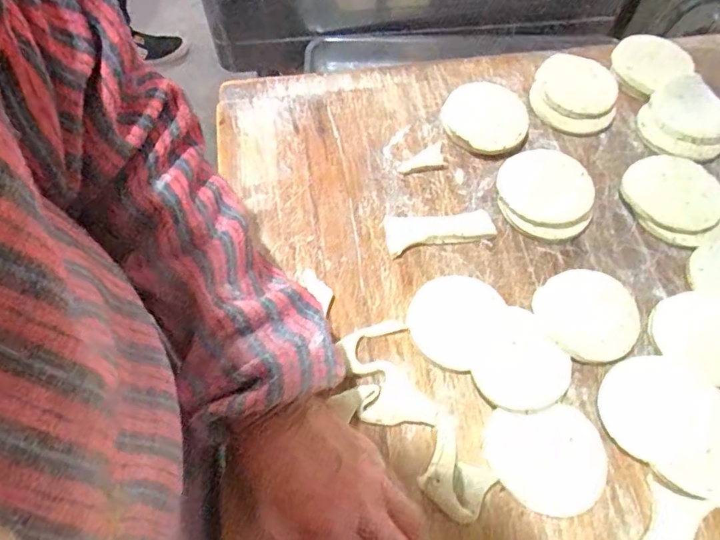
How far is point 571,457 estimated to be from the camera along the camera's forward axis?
0.347m

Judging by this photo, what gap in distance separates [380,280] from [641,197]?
0.784ft

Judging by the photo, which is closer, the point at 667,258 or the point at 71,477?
the point at 71,477

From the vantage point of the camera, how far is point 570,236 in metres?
0.425

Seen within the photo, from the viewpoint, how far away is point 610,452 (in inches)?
13.83

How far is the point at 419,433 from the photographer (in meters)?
0.356

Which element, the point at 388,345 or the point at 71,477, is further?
the point at 388,345

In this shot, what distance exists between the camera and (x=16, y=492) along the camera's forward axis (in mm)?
132

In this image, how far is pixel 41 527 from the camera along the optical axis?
0.443ft

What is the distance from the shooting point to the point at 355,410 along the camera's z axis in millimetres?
358

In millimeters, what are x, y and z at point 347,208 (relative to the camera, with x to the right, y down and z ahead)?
(-11, -55, 445)

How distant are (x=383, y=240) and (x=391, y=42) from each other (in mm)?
637

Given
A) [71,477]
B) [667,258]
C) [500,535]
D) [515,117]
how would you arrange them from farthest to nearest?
[515,117], [667,258], [500,535], [71,477]

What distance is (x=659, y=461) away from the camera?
34.3 centimetres

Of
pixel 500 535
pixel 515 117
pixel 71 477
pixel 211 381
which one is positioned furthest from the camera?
pixel 515 117

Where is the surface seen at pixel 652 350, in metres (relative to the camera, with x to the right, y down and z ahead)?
(0.222, 0.061, 0.381)

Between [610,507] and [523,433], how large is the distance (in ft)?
0.240

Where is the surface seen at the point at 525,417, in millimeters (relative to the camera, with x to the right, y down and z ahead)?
(116, 104, 354)

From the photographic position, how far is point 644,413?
0.359 metres

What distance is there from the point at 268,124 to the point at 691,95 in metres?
0.408

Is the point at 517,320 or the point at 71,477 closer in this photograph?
the point at 71,477

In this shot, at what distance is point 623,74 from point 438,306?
318 mm

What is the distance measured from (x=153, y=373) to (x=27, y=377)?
0.298 feet
